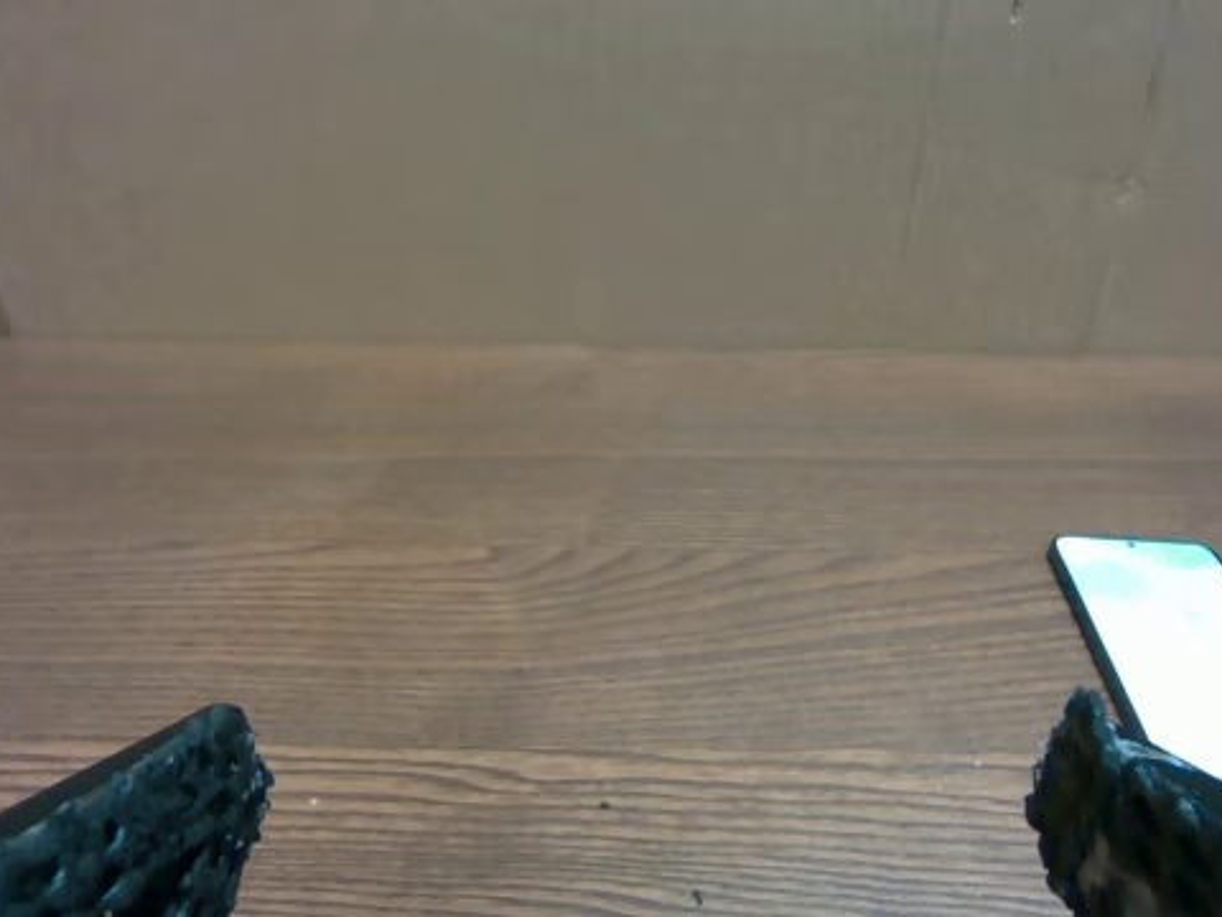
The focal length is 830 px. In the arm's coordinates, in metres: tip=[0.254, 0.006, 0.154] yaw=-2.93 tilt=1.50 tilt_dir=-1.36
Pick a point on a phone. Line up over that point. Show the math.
Phone: at (1218, 699)
Going straight down, the gripper lands: below the image
Offset right in the image ≈ 0.216 m
Offset up in the image ≈ 0.160 m
Image right, in the arm's axes = (cos(yaw), sin(yaw)) = (cos(-2.93), sin(-2.93)) = (-0.978, -0.210)
Image up, in the arm's axes = (-sin(yaw), cos(yaw)) = (0.210, -0.978)
Move = offset right × image right + offset up × image up = 0.216 × (-0.978, -0.210) + 0.160 × (0.210, -0.978) = (-0.178, -0.202) m
Goal = tip + move = (0.254, 0.006) + (-0.178, -0.202) = (0.076, -0.196) m
Length of the move = √((-0.178)² + (-0.202)²) = 0.269 m
Lined up to begin with (within 0.02 m)? 0.269 ≥ 0.02, so no
